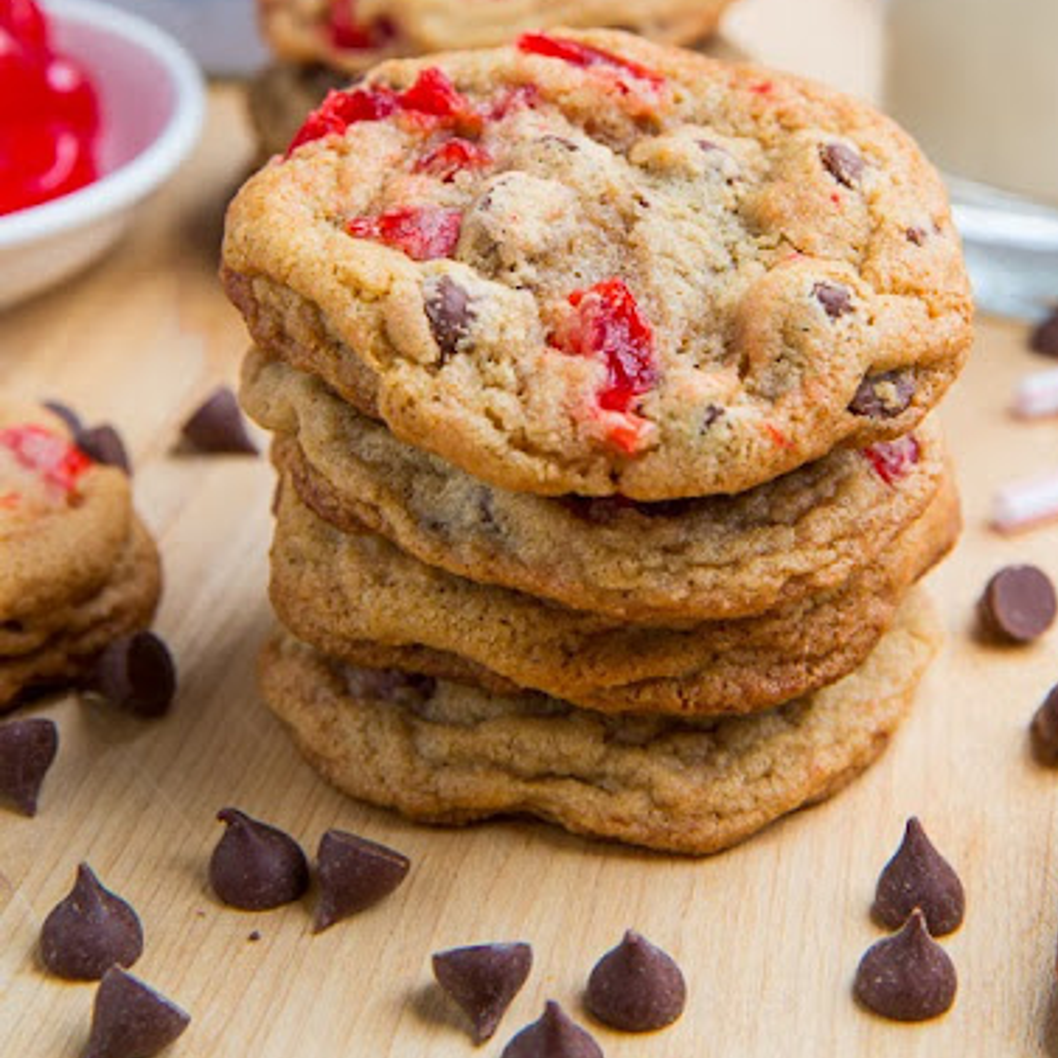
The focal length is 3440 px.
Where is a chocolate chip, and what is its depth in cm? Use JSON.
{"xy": [919, 885], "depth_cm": 33.4}
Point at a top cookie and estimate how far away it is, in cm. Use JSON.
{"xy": [607, 268], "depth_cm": 34.5}
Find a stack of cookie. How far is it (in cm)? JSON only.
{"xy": [601, 436], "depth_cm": 32.2}
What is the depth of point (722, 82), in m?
0.373
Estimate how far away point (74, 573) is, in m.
0.364
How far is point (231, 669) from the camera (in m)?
0.374
